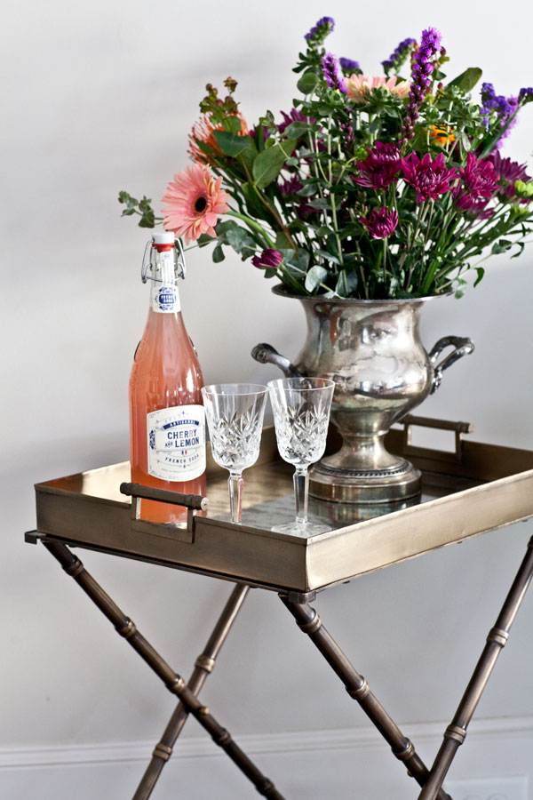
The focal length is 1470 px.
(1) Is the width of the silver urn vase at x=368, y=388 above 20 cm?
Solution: Yes.
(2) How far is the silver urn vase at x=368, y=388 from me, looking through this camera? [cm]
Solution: 168.6 cm.
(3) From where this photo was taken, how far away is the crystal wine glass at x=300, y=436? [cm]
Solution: 160.1 cm.
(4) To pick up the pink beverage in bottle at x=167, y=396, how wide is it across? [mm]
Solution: 77 mm.
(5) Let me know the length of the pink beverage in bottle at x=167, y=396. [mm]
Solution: 324 mm.
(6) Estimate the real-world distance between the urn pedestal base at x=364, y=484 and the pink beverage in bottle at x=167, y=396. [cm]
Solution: 25.8 cm.
